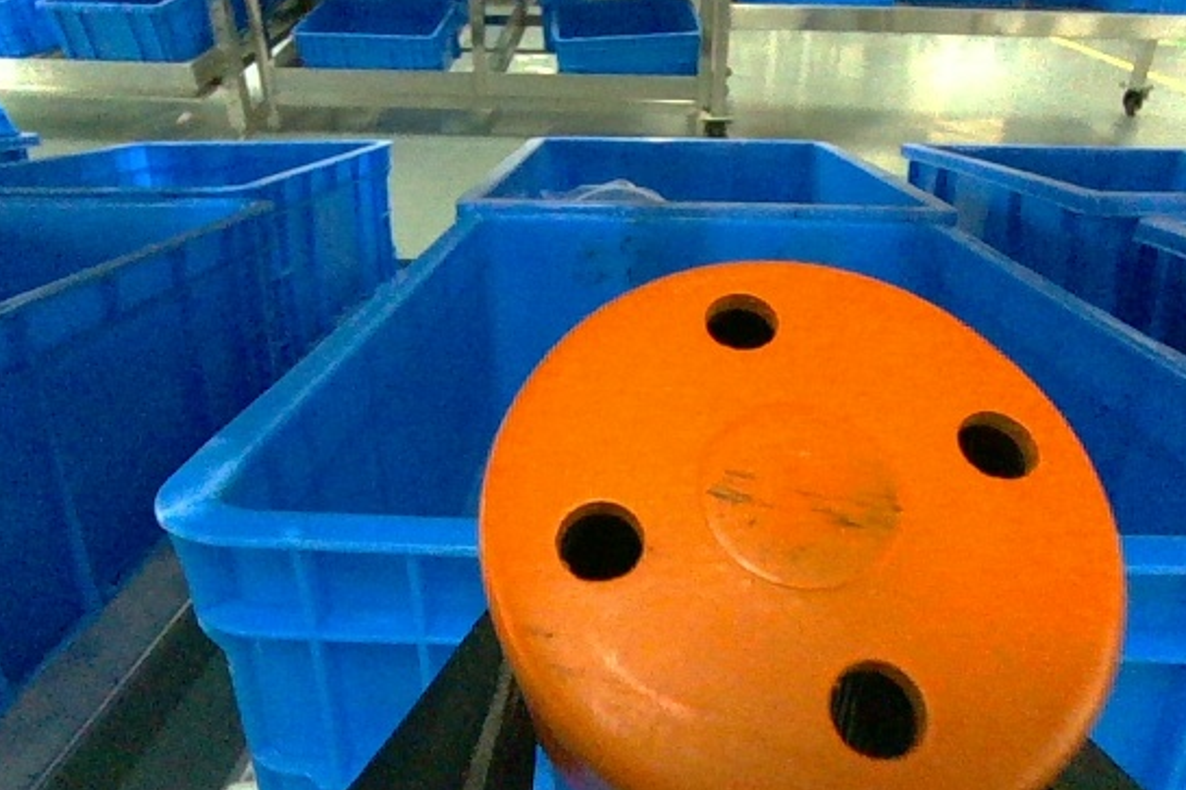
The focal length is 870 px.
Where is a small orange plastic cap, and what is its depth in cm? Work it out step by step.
Position in the image: (804, 547)
Edges: (510, 416), (1098, 710)
Size in the image = √((1098 - 510)² + (710 - 416)²) = 657 px
Real size ≈ 4.8 cm
Distance from the camera = focal length × real size / size in the image = 870 × 4.8 / 657 = 6.4 cm
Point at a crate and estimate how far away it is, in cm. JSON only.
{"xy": [320, 525], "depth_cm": 20.0}
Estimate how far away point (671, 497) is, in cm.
6.2
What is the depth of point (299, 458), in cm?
27.2
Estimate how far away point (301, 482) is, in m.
0.27
